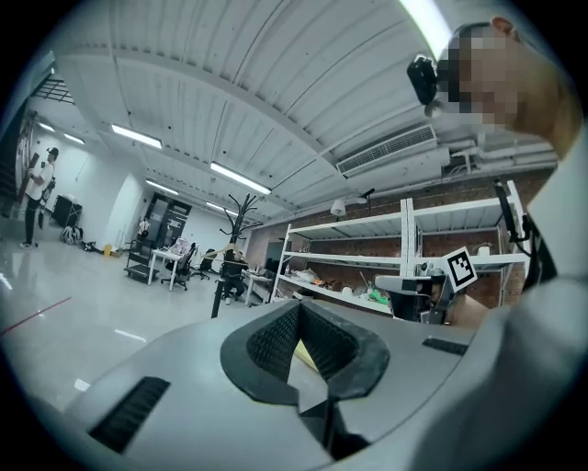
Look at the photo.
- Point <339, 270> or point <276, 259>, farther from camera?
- point <276, 259>
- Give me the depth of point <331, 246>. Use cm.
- 254 centimeters
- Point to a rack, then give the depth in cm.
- <237, 225>, 112 centimeters
